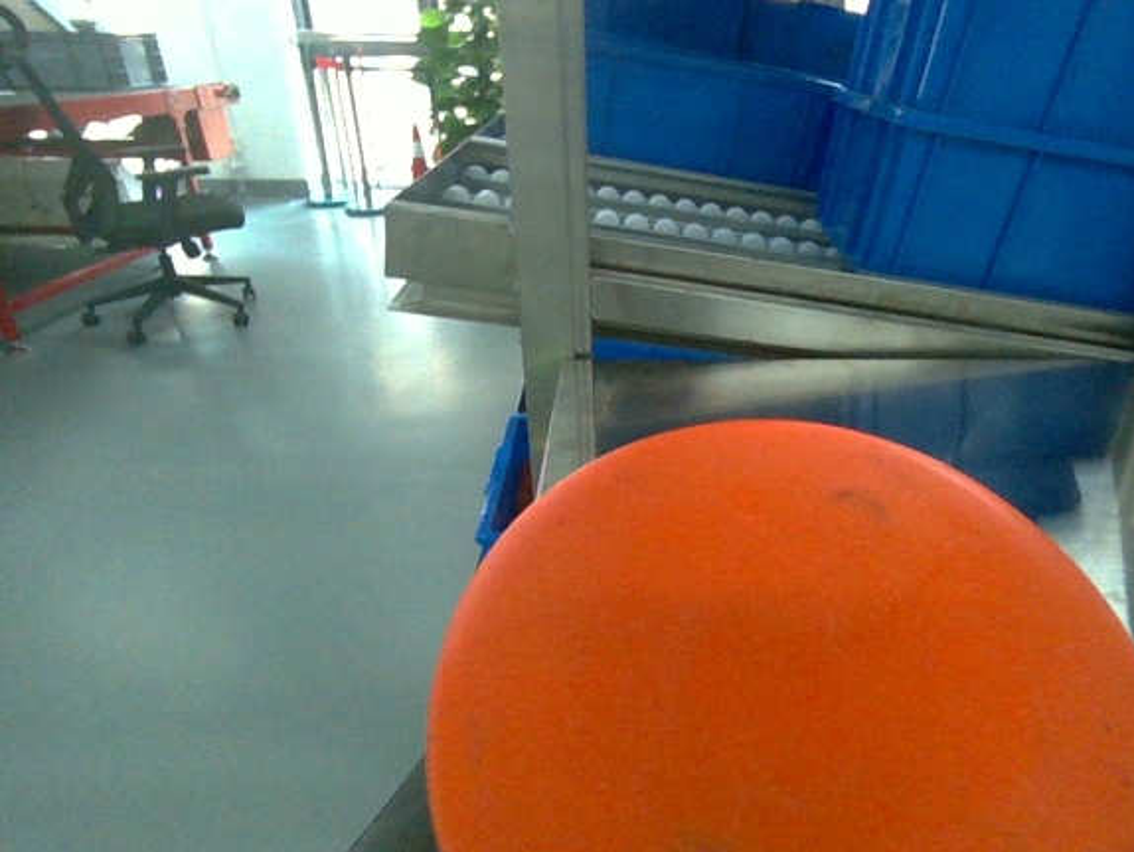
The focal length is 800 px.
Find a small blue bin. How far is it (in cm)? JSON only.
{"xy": [743, 143], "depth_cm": 119.5}
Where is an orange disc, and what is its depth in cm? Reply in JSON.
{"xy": [779, 690], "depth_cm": 6.3}
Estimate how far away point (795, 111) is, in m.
1.18
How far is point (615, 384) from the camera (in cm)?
69.8
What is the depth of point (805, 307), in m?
0.75
